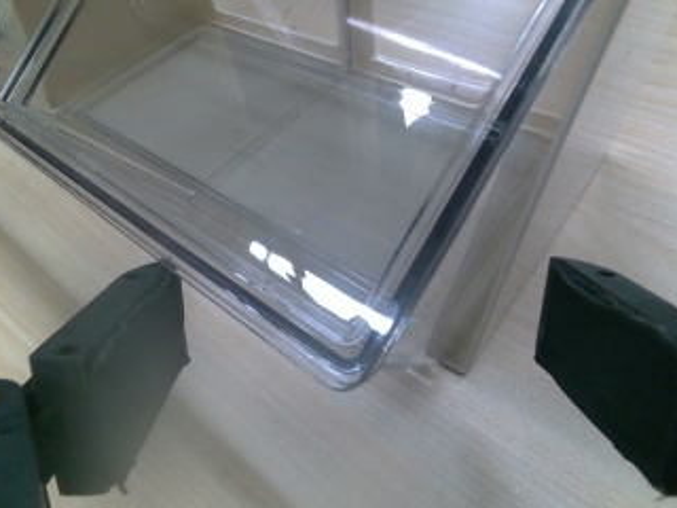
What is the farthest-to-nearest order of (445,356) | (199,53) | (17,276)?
(199,53), (17,276), (445,356)

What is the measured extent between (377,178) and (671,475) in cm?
15.7

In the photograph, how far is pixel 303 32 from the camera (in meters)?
0.289

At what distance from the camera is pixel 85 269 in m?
0.195

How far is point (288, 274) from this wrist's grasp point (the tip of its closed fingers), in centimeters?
7.4

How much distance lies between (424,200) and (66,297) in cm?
15.6

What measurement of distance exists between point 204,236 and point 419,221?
0.092 meters

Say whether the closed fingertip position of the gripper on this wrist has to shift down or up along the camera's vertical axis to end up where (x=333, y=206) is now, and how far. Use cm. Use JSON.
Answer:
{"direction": "up", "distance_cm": 2.7}

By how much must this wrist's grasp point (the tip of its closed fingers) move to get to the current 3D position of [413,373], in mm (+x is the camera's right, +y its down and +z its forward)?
(20, 33, 41)

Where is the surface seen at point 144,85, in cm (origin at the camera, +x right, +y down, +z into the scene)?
(-11.8, -10.3, 27.6)

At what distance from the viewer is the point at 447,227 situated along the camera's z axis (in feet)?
0.237

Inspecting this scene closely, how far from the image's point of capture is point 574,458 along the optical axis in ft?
0.440

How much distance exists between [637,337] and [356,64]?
228mm

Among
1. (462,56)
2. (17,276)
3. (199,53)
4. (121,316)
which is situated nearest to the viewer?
(121,316)

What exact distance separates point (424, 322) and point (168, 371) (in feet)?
0.319

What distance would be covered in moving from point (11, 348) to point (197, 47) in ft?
0.704

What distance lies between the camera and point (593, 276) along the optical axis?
0.284ft

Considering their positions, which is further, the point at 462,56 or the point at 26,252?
the point at 462,56

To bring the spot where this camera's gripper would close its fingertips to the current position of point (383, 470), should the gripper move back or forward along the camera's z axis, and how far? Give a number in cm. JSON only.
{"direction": "forward", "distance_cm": 2.4}

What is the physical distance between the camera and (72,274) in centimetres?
19.4

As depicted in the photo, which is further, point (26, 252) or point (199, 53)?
point (199, 53)

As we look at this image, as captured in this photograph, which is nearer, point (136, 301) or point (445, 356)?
point (136, 301)

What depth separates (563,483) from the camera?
0.130m

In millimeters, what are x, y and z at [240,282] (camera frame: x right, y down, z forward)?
(-19, 5, 86)

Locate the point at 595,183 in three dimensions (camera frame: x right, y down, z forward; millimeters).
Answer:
(108, -30, 196)

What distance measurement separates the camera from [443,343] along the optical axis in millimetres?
153

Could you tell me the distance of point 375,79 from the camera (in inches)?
10.01
